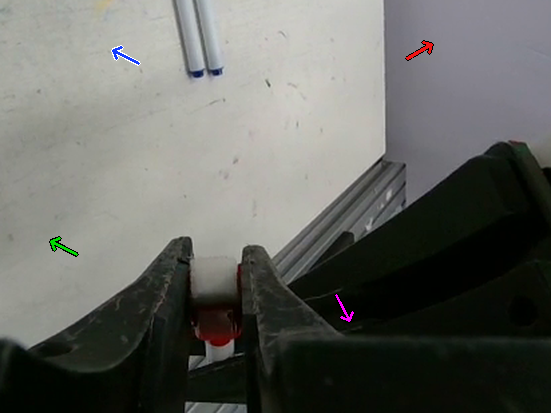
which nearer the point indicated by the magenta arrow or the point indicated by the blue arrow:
The point indicated by the magenta arrow.
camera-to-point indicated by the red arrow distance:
25.9 in.
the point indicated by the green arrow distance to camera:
10.4 in.
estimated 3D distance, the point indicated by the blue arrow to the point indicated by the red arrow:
19.1 in.
